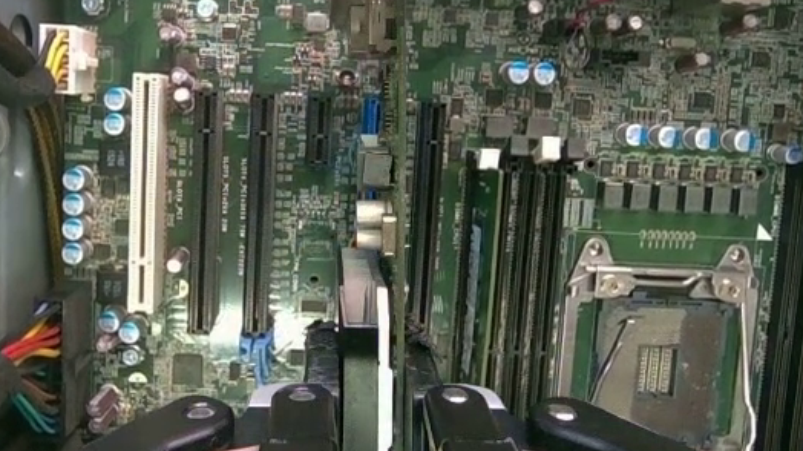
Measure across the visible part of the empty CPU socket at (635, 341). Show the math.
Real span ≈ 6.9 cm
Opposite edges: (564, 337), (736, 347)
Span in the image = √((736 - 564)² + (347 - 337)²) = 172 px
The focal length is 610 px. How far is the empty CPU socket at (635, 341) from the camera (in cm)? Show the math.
Depth = focal length · real span / span in the image = 610 · 6.9 / 172 = 24.5 cm
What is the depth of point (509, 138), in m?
0.211
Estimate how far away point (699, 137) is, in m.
0.218
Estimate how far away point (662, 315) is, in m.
0.231
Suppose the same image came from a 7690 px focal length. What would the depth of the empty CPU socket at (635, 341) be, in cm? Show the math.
Depth = focal length · real span / span in the image = 7690 · 6.9 / 172 = 308.5 cm
